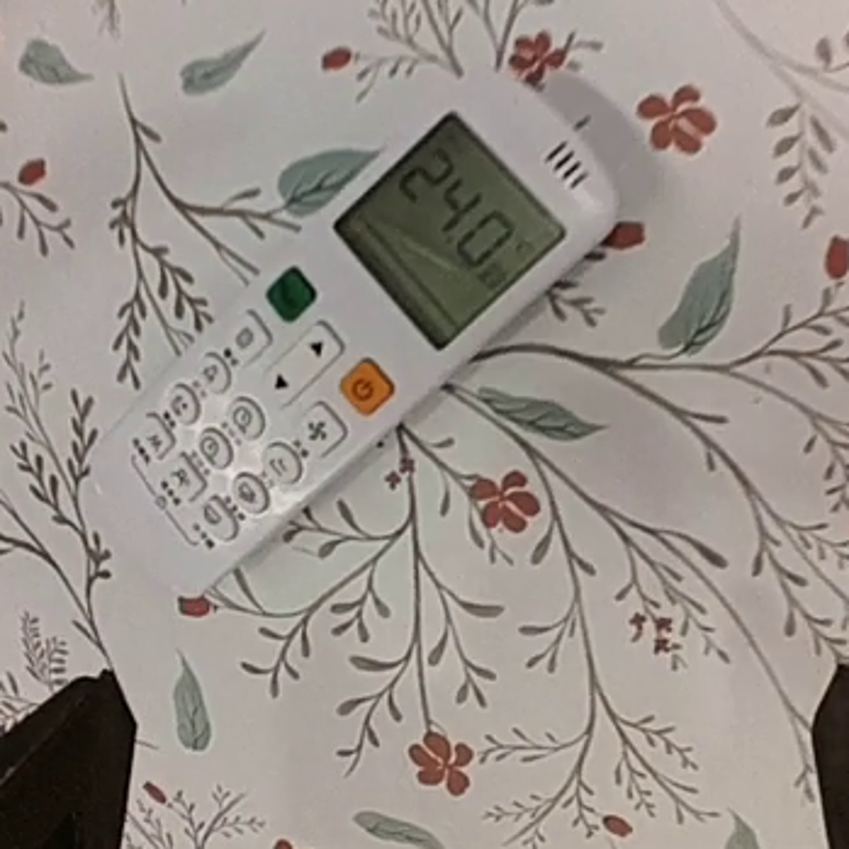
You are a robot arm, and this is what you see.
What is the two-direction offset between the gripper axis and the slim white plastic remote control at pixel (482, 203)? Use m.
0.004 meters right, 0.035 meters up
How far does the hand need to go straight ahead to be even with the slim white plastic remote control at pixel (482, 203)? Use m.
0.101 meters
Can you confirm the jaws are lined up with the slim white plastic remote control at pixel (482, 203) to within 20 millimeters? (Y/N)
N
